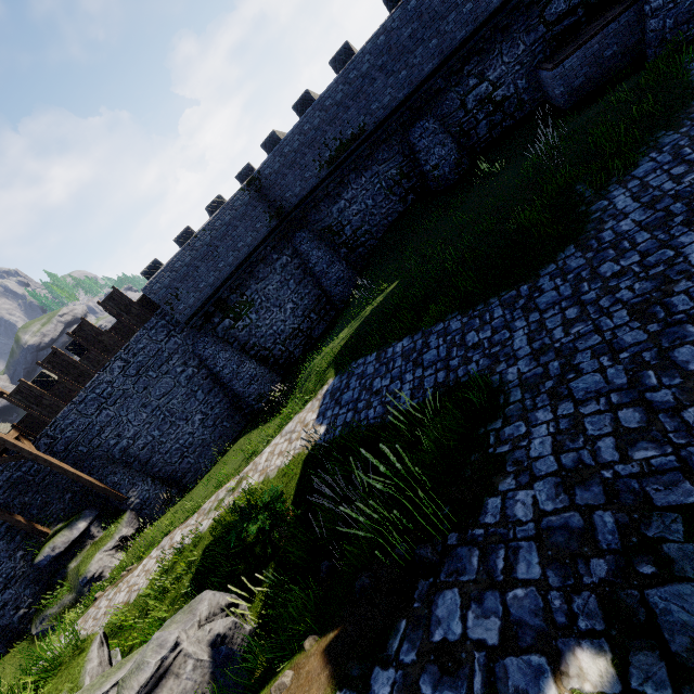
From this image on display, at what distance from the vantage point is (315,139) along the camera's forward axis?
55.6ft

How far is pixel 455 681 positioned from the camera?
8.59ft

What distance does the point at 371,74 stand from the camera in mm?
14992

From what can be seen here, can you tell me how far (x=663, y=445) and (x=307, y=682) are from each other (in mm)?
4209

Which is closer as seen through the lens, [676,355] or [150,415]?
[676,355]

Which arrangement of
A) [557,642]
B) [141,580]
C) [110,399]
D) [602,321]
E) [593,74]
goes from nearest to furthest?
[557,642] → [602,321] → [141,580] → [593,74] → [110,399]

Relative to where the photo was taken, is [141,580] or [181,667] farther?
[141,580]

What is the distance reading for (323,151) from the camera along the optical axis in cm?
1723

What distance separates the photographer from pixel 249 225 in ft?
62.7

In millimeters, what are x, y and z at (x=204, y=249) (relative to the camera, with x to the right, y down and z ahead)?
(-7564, -5148, 18406)

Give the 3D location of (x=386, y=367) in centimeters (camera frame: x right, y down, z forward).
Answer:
(109, 55, 956)

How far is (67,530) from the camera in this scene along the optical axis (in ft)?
55.3

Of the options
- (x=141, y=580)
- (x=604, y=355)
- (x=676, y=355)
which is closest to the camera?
(x=676, y=355)

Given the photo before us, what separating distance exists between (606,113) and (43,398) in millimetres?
25382

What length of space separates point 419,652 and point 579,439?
2826 millimetres

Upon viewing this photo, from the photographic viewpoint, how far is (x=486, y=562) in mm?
3348

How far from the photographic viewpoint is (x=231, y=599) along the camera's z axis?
596cm

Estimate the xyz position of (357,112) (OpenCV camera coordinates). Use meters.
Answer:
(0.47, -10.80, 15.97)

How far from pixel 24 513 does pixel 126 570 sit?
8288mm

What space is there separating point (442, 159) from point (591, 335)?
532 inches

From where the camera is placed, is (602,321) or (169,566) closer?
(602,321)

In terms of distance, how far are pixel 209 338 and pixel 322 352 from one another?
767cm

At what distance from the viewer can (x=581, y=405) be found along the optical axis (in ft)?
14.8
